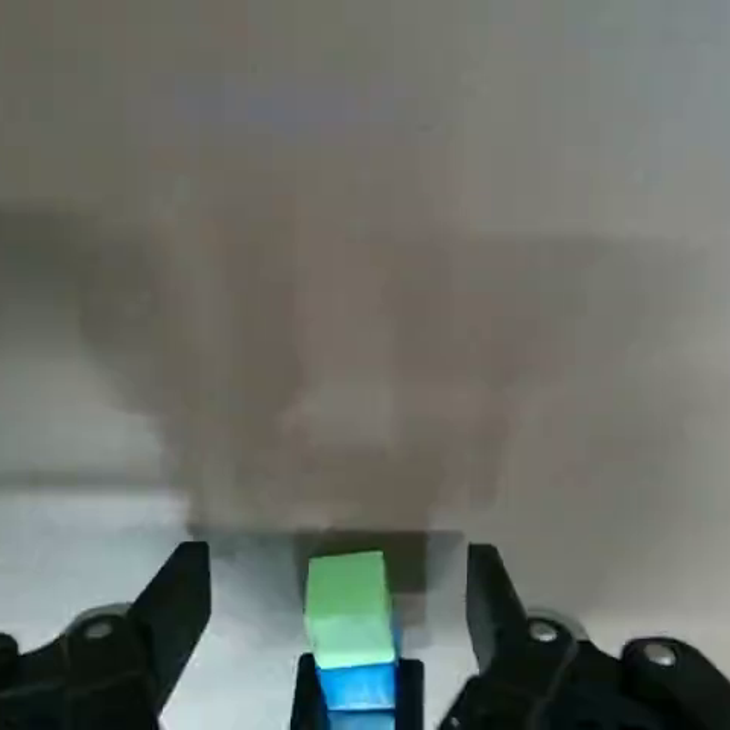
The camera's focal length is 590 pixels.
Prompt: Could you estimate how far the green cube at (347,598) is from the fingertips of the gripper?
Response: 26mm, roughly.

